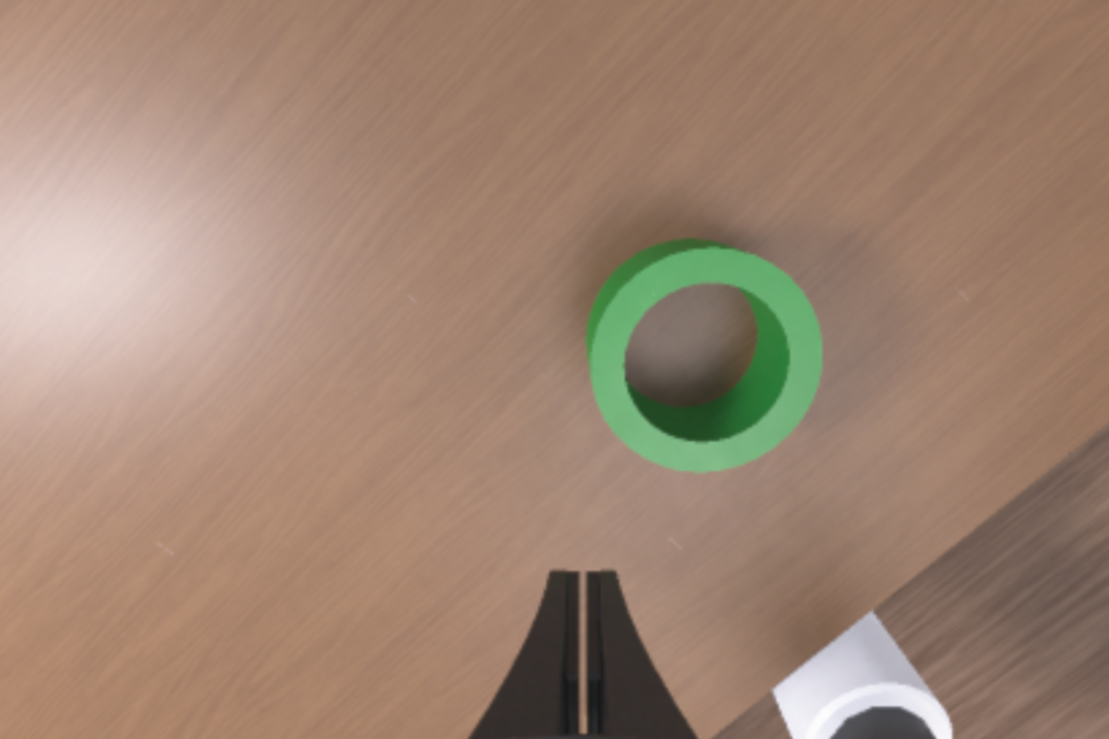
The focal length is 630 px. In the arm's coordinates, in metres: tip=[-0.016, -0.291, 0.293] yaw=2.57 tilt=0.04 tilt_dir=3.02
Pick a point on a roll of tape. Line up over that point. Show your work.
Roll of tape: pixel (739, 407)
Where the gripper would land: (565, 314)
Gap right in the picture ≈ 0.087 m
Gap up in the picture ≈ -0.044 m
Picture right, in the arm's axes = (cos(yaw), sin(yaw)) = (cos(2.57), sin(2.57)) = (-0.841, 0.541)
Picture up, in the arm's axes = (-sin(yaw), cos(yaw)) = (-0.541, -0.841)
Move = gap right * picture right + gap up * picture up = 0.087 * (-0.841, 0.541) + (-0.044) * (-0.541, -0.841) = (-0.049, 0.084) m
New position = tip + move = (-0.016, -0.291) + (-0.049, 0.084) = (-0.065, -0.207) m
Length of the move = sqrt((-0.049)^2 + 0.084^2) = 0.097 m
Already lined up (within 0.02 m)? 0.097 >= 0.02, so no
